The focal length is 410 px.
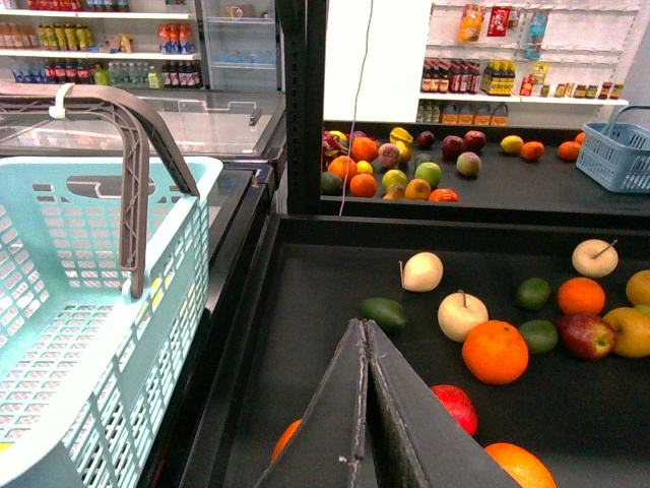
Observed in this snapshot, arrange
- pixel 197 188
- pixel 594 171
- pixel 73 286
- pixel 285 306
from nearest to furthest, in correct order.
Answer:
pixel 197 188 → pixel 73 286 → pixel 285 306 → pixel 594 171

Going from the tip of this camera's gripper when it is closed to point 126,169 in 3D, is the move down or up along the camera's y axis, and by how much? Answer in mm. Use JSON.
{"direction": "up", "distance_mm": 71}

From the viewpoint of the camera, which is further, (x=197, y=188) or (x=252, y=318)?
(x=252, y=318)

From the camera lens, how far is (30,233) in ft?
1.601

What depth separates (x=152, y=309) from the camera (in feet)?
1.035

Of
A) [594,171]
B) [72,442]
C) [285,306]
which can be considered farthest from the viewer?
[594,171]

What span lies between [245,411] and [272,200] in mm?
501

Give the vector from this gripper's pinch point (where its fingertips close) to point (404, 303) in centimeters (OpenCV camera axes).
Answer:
(14.7, 8.3, 68.8)

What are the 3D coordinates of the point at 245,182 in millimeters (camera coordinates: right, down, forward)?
(-173, -147, 889)

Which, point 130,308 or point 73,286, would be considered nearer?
point 130,308

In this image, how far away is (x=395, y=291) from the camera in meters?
0.820

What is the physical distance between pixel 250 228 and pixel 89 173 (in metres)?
0.304

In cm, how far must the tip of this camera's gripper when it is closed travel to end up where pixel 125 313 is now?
19.3

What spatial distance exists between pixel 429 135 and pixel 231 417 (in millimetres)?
1389

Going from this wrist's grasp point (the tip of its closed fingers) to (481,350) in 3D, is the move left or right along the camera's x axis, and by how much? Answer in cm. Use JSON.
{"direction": "right", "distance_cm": 23.0}

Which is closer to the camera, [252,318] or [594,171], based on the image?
[252,318]

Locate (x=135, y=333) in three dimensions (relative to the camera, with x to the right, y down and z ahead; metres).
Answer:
(-0.132, 0.059, 0.282)

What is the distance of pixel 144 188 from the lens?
0.255 meters

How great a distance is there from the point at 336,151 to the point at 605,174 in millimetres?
890

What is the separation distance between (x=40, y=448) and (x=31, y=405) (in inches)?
11.47

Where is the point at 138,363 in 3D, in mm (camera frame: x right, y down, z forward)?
(-137, 84, 296)

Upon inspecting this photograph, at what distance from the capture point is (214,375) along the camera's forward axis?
1.721ft

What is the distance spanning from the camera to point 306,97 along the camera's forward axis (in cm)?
81.9

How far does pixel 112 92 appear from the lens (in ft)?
0.847

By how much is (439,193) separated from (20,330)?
959 mm

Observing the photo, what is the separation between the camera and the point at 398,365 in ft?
0.268

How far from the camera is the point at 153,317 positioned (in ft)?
1.040
